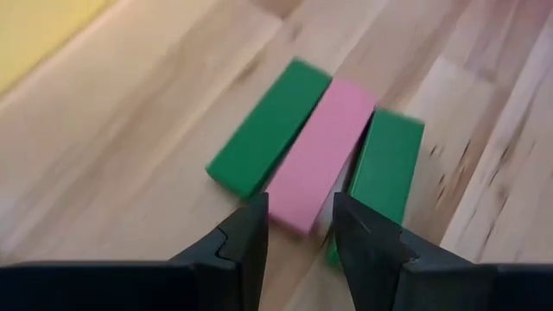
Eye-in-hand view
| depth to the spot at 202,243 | 6.7 cm |
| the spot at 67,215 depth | 13.4 cm |
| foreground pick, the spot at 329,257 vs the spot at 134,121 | the spot at 329,257 |
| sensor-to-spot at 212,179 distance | 14.0 cm |
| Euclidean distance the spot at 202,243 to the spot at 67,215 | 10.8 cm |
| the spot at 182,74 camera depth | 16.1 cm |
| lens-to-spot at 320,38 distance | 17.0 cm |
